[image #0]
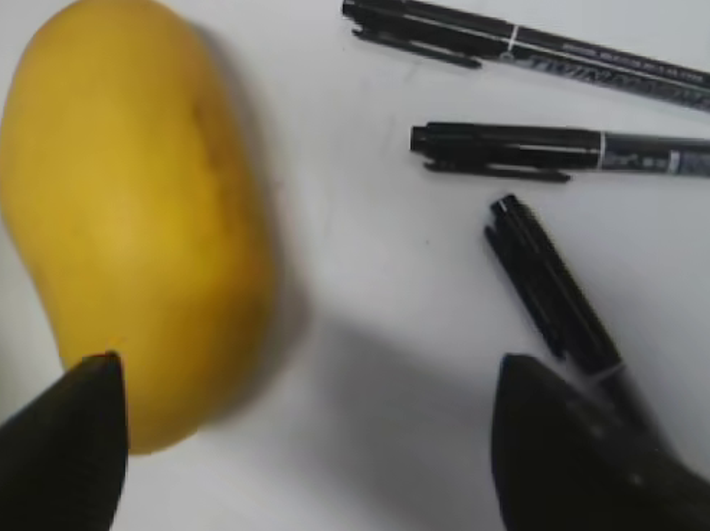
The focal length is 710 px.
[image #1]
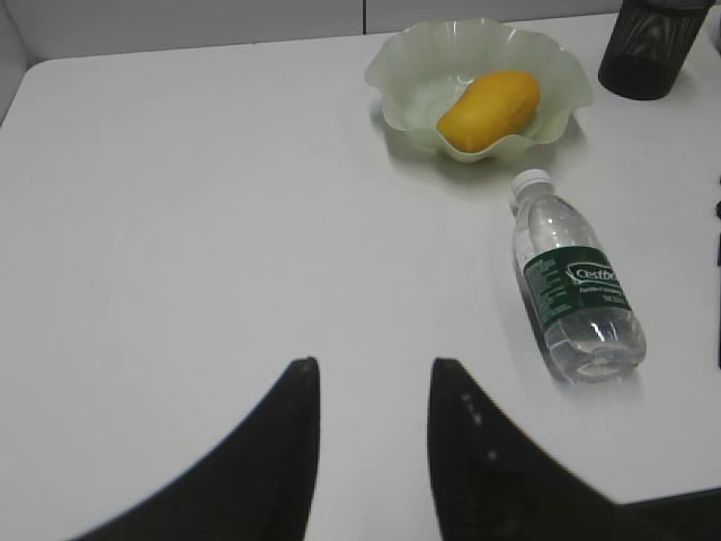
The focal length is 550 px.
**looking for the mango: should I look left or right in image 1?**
right

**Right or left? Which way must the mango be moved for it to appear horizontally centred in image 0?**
right

